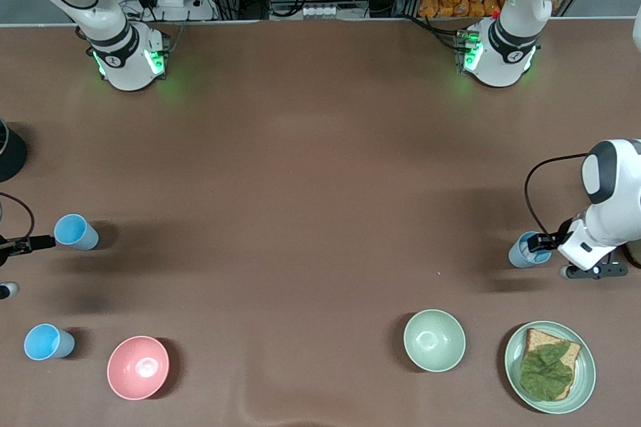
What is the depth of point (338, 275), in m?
1.080
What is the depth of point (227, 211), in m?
1.149
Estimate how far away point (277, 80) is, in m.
1.270
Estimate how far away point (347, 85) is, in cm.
125.7
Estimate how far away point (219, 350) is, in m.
1.028
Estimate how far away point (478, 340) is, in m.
1.021
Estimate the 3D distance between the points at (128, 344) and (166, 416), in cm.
18.2
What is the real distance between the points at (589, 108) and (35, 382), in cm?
156.1
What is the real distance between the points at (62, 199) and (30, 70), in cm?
44.9
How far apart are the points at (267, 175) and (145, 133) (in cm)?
36.6
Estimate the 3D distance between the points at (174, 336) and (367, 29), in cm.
100.6
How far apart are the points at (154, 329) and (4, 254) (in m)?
0.351
